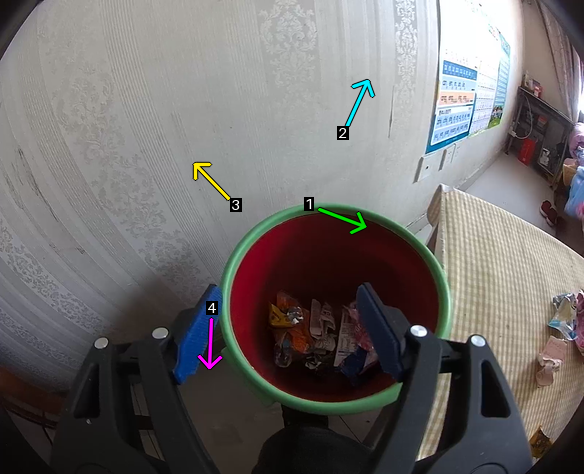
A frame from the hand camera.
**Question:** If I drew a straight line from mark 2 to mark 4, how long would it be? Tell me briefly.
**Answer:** ~85.7 cm

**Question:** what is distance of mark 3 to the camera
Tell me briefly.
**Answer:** The depth is 26.2 cm.

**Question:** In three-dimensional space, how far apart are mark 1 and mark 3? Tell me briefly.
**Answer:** Just about 23.5 cm.

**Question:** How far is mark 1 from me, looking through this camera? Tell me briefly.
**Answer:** It's roughly 28.5 cm from the lens.

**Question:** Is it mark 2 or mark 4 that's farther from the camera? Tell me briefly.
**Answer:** My answer is mark 4.

